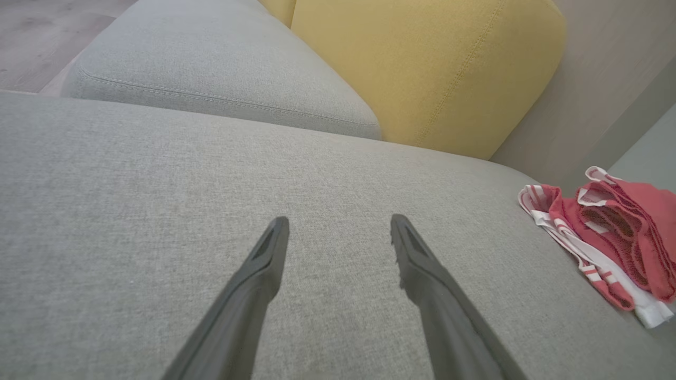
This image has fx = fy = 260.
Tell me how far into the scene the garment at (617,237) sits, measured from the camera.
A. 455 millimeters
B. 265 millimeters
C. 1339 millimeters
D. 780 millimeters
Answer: B.
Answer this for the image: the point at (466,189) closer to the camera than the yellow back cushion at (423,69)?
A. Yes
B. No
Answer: A.
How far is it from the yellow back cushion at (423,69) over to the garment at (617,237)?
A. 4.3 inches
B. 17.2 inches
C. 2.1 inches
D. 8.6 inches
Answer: B.
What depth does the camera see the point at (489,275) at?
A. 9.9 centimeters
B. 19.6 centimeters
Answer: B.
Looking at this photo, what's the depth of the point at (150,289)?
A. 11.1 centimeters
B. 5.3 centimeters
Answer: A.
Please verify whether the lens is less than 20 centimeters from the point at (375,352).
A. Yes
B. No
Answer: A.
